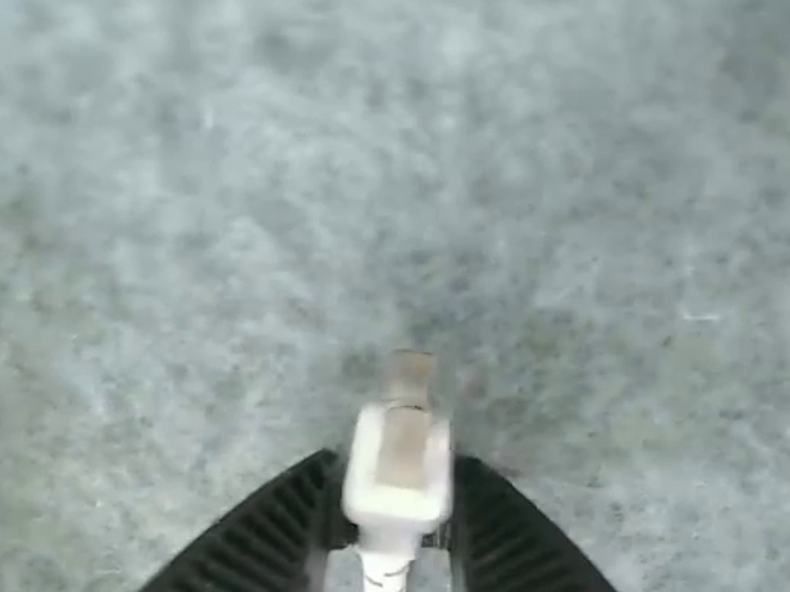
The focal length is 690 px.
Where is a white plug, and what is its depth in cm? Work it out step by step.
Position in the image: (400, 467)
Endpoints: (345, 484), (450, 487)
Span in the image = sqrt((450 - 345)**2 + (487 - 484)**2) = 105 px
True span ~ 1.6 cm
Distance = focal length * true span / span in the image = 690 * 1.6 / 105 = 10.5 cm
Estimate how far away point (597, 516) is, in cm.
12.1
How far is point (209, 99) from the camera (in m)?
0.087
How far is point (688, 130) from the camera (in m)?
0.089
